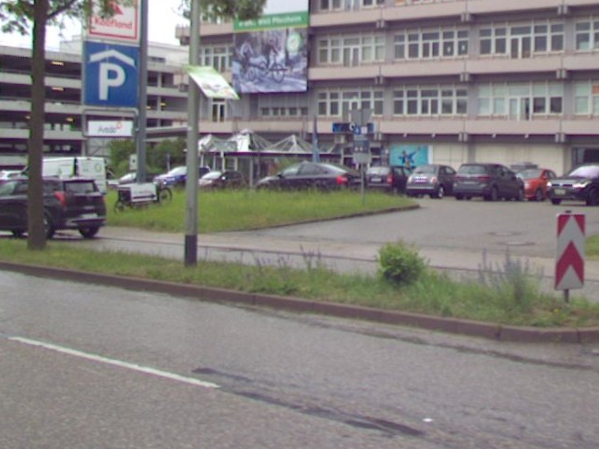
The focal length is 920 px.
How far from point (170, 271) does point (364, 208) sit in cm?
1476

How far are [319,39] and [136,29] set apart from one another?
152 feet

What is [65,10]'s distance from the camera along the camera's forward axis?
17.2m

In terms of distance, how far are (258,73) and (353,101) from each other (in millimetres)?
8637

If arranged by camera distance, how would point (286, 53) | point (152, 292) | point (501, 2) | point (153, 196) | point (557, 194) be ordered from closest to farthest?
point (152, 292) < point (153, 196) < point (557, 194) < point (501, 2) < point (286, 53)

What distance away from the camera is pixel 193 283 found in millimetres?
12526

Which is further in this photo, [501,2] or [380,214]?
[501,2]

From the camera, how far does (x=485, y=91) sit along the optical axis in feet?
217

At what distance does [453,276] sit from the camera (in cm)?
1092

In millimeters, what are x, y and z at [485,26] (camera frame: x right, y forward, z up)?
(13602, 65660, 14096)

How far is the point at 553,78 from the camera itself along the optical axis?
204ft

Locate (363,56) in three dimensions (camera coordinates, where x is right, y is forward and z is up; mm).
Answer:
(5133, 73031, 13143)

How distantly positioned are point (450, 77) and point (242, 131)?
20597 millimetres

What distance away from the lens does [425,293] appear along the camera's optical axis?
1020 cm

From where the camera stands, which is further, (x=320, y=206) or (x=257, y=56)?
(x=257, y=56)

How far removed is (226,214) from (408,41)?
4619cm

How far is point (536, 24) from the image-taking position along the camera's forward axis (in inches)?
2482

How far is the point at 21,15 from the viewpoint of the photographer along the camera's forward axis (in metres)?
19.8

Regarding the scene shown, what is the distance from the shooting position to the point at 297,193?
30.4 meters

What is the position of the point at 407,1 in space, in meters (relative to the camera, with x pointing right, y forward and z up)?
(8.36, 69.84, 16.79)

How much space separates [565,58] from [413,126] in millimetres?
12587

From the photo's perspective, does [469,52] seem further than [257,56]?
No

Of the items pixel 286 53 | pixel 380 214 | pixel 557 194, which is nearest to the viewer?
pixel 380 214
